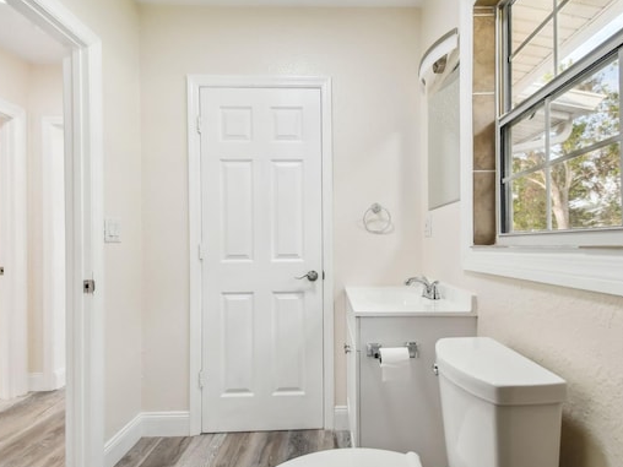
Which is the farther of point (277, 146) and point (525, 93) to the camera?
point (277, 146)

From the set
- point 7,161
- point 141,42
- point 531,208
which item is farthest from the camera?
point 7,161

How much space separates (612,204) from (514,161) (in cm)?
51

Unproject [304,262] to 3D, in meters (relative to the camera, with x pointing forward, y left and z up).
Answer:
(2.09, 0.03, -0.18)

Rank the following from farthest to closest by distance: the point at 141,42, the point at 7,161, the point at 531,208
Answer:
the point at 7,161 > the point at 141,42 > the point at 531,208

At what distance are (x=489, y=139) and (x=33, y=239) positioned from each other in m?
3.19

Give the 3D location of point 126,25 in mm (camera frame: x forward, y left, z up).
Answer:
(2037, 1009, 1149)

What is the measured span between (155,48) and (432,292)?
2085 mm

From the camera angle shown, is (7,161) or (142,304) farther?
(7,161)

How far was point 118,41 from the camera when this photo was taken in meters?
1.95

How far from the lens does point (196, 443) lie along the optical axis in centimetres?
199

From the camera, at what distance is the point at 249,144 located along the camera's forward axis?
6.94 feet

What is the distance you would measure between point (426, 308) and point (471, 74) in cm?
97

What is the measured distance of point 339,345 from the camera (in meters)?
2.08

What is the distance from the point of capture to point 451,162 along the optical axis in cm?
164

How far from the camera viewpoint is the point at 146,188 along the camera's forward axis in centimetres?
213

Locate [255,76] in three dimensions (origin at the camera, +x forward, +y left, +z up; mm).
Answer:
(2113, 320, 923)

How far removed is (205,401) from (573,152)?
7.04 feet

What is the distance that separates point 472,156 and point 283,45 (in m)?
1.36

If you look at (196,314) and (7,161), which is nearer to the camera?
(196,314)

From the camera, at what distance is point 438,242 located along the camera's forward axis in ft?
5.85

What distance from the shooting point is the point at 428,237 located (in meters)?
1.93

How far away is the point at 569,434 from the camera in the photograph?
2.80 feet
